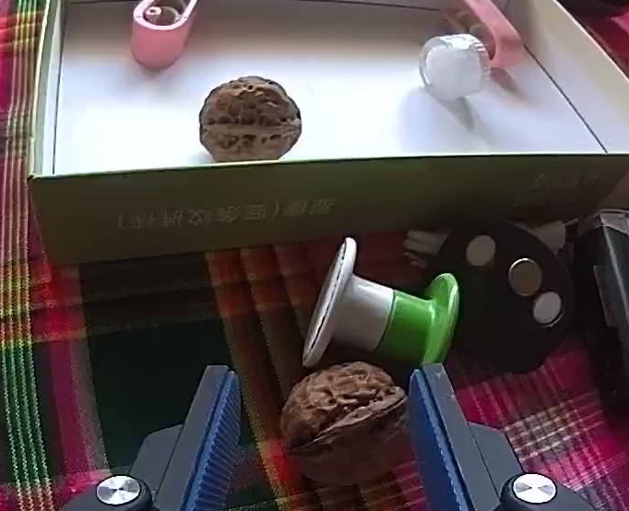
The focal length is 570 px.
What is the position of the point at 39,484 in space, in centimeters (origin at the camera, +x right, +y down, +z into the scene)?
(-6.5, 5.4, 11.5)

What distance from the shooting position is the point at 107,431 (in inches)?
5.02

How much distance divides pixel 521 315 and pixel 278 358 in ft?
0.23

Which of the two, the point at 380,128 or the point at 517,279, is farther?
the point at 380,128

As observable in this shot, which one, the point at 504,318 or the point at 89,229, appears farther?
the point at 504,318

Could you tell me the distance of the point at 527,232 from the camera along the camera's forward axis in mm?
164

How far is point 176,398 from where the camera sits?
13.7 cm

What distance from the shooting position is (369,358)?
0.14 m

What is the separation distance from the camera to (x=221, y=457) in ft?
0.32

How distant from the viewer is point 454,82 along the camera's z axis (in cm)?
22.5

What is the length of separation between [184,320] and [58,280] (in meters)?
0.04

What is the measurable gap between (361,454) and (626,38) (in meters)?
0.38

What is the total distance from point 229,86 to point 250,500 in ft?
0.38

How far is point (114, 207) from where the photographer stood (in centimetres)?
13.3

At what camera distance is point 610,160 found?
7.27 inches

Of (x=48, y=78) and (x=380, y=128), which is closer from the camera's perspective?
(x=48, y=78)

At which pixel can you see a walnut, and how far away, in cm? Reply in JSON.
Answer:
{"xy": [343, 433], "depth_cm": 11.9}

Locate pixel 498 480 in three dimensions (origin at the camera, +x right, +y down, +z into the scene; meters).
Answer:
(0.029, 0.035, 0.081)
